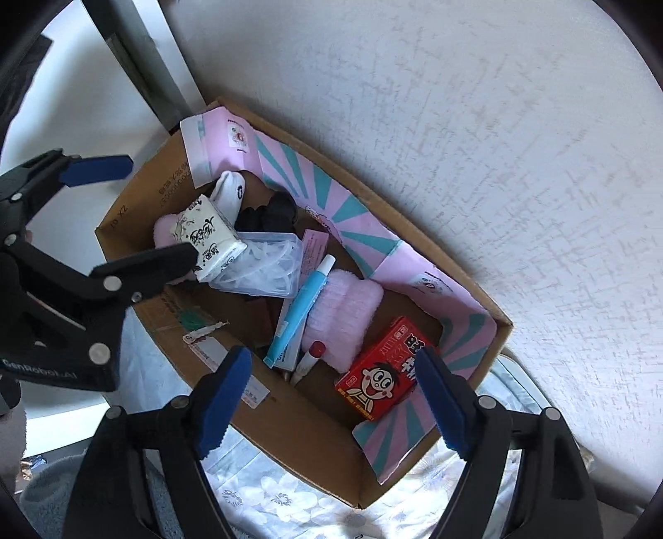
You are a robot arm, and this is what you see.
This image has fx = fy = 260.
Query: Of pixel (204, 427) and pixel (209, 298), which has the smaller depth?
Result: pixel (204, 427)
Query: Pixel (218, 422) and pixel (492, 293): which one is nearer to the camera?
Result: pixel (218, 422)
Query: Is distance camera to pixel (439, 486) smaller than 98 mm? (Y/N)
Result: N
Query: Estimate the true distance between pixel (439, 486) and pixel (204, 427). Give it in millimeters. Just the number.
Result: 284
Query: Does the camera see pixel (477, 371) from a shorter distance than pixel (263, 350)? (Y/N)
Result: Y
Query: how far away is pixel (492, 293) from pixel (218, 422)
Give it in millimeters. Just the number.
Result: 190
